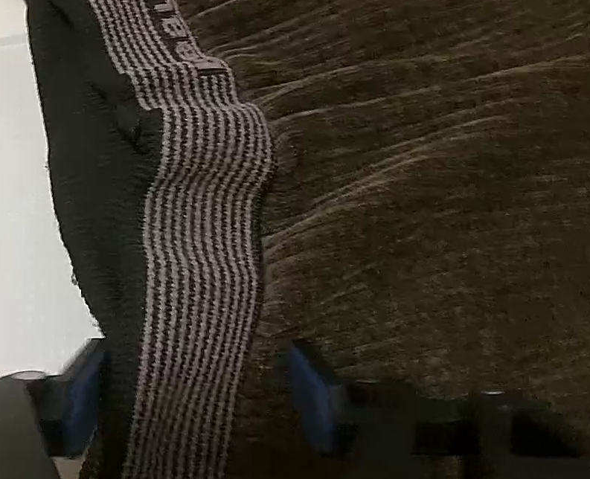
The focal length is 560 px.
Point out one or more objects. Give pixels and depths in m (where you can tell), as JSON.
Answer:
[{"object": "brown corduroy pants", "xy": [478, 109], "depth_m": 0.175}, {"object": "striped waistband", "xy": [204, 258]}]

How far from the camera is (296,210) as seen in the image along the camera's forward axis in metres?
0.16

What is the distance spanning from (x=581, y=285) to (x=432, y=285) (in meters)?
0.06

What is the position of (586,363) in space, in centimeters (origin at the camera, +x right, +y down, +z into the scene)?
(9.7, 4.0, 16.1)

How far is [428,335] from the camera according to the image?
0.509 feet

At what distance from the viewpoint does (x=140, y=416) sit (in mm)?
128

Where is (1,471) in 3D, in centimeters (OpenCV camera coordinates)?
(-3.9, 3.3, 6.4)

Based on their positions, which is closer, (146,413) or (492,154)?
(146,413)

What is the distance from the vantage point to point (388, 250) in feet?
0.52

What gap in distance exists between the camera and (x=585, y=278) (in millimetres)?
168

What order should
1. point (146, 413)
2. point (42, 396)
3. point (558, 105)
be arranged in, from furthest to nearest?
1. point (558, 105)
2. point (146, 413)
3. point (42, 396)

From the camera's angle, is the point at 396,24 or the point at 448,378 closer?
the point at 448,378

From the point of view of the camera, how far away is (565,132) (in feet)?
0.59

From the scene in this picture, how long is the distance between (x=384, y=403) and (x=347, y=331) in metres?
0.05

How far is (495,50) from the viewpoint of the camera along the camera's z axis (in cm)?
18.7

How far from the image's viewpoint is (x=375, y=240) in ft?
0.52

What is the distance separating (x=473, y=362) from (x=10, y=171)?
0.559 feet

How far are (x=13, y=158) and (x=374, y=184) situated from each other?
0.425 feet
